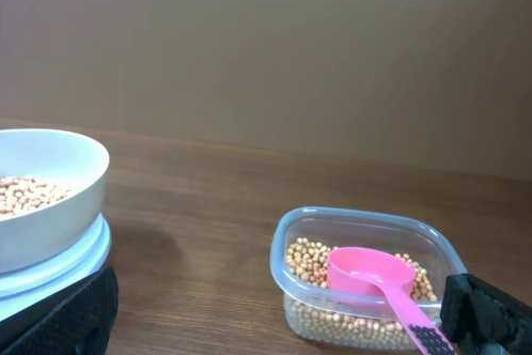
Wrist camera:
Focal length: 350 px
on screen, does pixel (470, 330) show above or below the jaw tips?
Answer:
below
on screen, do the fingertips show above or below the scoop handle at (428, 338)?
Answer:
above
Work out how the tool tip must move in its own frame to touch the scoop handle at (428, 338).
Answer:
8.3cm right / 10.7cm down / 6.9cm forward
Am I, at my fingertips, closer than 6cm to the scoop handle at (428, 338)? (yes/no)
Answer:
no
